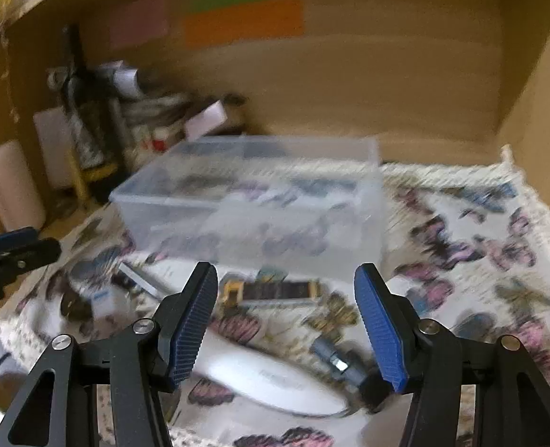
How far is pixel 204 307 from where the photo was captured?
93 mm

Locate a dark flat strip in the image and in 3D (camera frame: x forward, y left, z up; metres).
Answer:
[277, 290], at (0.235, -0.002, -0.055)

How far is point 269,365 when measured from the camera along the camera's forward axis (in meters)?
0.17

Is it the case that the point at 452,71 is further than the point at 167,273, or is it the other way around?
the point at 452,71

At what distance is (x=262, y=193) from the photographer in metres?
0.39

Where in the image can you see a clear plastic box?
[254,202]

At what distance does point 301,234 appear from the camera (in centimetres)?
23.6

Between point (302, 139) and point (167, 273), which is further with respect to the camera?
point (302, 139)

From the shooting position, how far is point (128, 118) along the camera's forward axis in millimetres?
389

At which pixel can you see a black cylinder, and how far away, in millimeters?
(339, 363), 167 millimeters

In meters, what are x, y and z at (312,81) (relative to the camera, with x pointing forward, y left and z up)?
(0.412, -0.057, 0.217)

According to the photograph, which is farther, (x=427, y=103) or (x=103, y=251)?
(x=427, y=103)

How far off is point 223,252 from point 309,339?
0.377ft

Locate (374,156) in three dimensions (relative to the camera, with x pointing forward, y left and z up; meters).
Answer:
(0.277, -0.099, 0.066)

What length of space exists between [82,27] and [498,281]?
2.614 feet

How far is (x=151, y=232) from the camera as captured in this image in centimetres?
28.0

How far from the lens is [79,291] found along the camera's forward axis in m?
0.25

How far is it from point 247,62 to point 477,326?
0.46 m

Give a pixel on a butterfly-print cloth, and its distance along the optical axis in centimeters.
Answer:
[506, 263], 22.5 centimeters

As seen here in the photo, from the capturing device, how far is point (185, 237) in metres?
0.27

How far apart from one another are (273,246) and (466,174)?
299 mm
